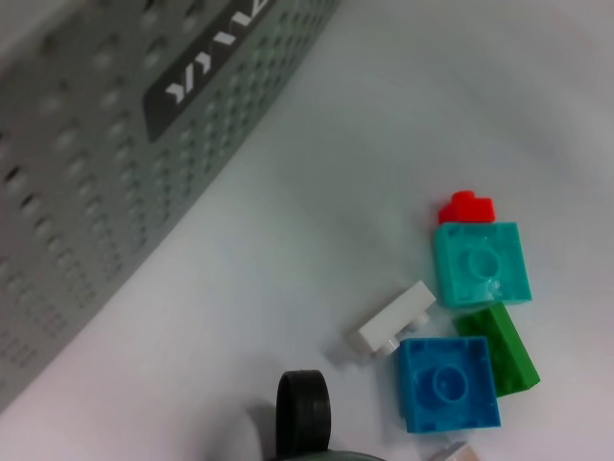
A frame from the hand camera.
Q1. Pixel (x=188, y=400) or pixel (x=537, y=212): which one is farther away from the camera?
A1. pixel (x=537, y=212)

Q2. Is the cup handle near (x=305, y=414) further back in the scene than the blue block near (x=448, y=383)? Answer yes or no.
A2. no

Q3. Estimate how far the blue block near (x=448, y=383) lies from the cup handle near (x=305, y=414) in the physical scene.
A3. roughly 7 centimetres

Q4. Find the depth of pixel (x=579, y=334).
A4. roughly 23 centimetres

Q5. Looking at this photo, what's the depth of pixel (x=303, y=105)?
A5. roughly 24 centimetres

Q6. How far does pixel (x=537, y=212) sit from pixel (x=222, y=181)?
A6. roughly 13 centimetres

Q7. What's the distance between pixel (x=303, y=105) and pixel (x=188, y=400)?
A7. roughly 12 centimetres

Q8. Pixel (x=544, y=329) from pixel (x=58, y=351), distance?
A8. roughly 18 centimetres

